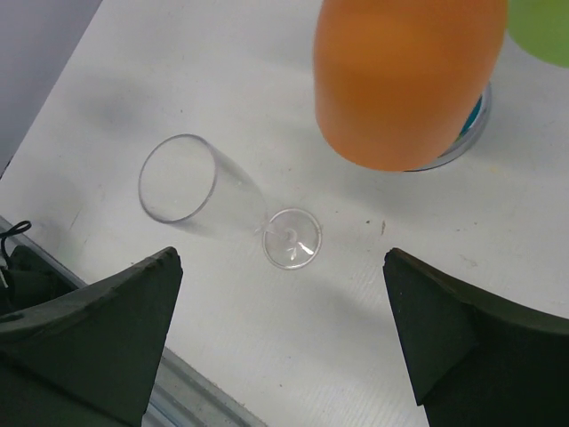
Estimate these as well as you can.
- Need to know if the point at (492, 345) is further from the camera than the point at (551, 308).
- no
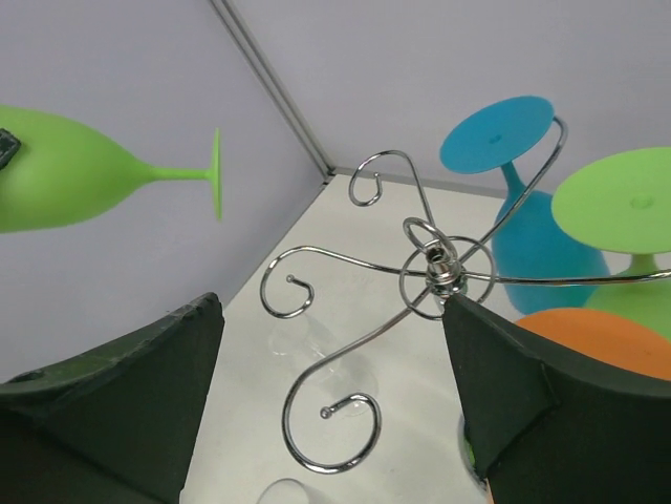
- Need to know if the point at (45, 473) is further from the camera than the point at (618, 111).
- no
